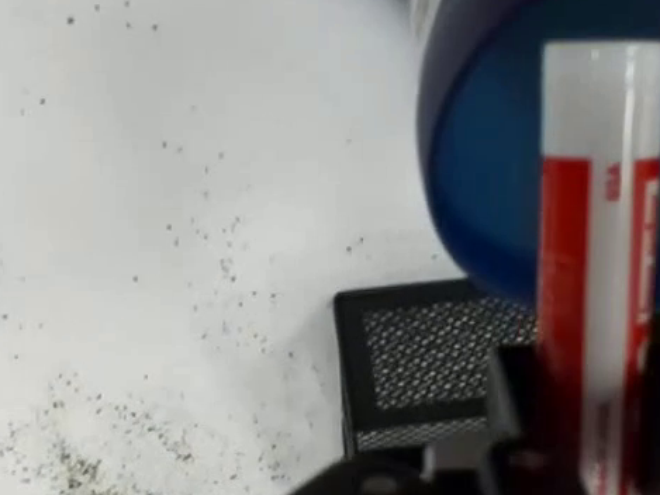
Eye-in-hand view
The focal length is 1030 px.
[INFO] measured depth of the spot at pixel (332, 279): 356 mm.
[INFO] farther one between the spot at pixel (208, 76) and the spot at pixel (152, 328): The spot at pixel (152, 328).
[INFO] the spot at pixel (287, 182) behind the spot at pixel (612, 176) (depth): 187 mm.
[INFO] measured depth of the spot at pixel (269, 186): 326 mm.
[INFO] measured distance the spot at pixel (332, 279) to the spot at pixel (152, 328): 65 mm.
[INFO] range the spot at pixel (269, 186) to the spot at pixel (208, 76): 44 mm.
